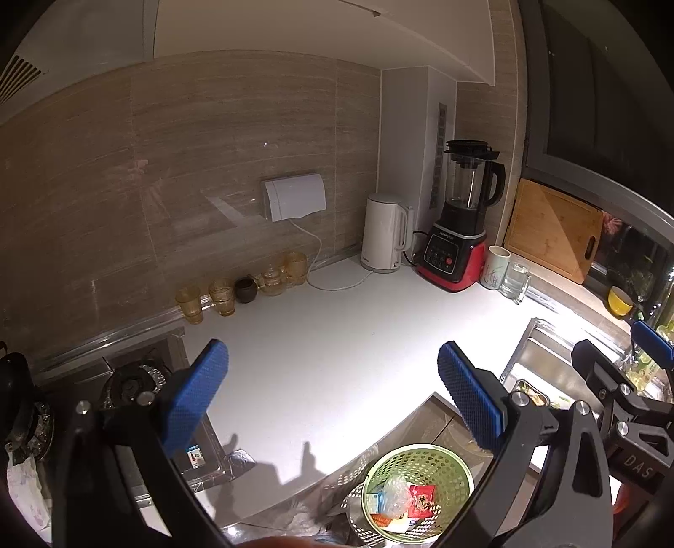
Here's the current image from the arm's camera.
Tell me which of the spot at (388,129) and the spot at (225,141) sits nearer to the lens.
spot at (225,141)

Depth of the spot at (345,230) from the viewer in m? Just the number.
0.963

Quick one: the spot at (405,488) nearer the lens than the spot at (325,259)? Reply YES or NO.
YES

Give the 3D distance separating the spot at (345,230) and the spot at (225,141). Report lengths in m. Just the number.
0.546

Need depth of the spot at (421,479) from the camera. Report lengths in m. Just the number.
0.569

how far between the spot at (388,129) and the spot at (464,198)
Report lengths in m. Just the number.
0.363

